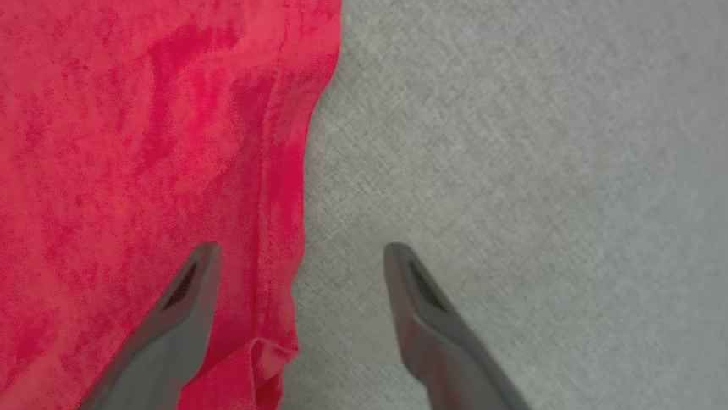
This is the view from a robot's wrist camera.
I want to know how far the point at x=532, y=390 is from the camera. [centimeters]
about 19.9 centimeters

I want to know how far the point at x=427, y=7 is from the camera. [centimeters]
about 15.5 centimeters

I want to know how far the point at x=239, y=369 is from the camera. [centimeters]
about 12.6 centimeters

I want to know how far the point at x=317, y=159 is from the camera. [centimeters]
about 14.9 centimeters

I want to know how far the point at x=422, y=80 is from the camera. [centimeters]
about 15.8 centimeters

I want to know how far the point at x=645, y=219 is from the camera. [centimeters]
about 20.3 centimeters

